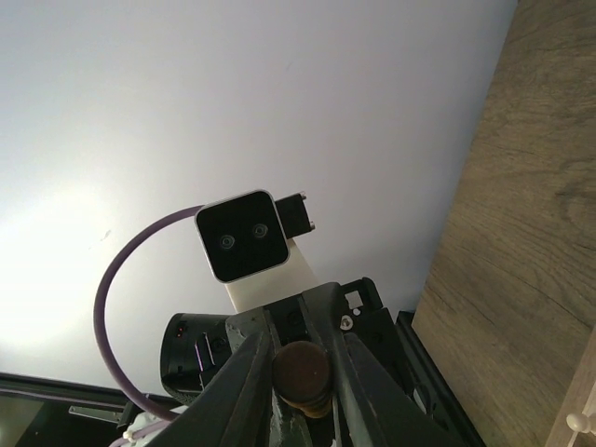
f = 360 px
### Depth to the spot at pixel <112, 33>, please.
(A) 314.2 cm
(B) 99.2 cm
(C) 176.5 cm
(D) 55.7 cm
D

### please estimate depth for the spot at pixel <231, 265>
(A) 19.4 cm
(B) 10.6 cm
A

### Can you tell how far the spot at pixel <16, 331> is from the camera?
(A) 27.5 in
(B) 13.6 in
A

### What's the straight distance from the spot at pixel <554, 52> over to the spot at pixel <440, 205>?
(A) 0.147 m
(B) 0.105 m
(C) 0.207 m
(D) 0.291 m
D

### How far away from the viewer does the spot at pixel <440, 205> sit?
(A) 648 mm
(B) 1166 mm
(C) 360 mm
A

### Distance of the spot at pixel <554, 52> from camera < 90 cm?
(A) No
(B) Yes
B

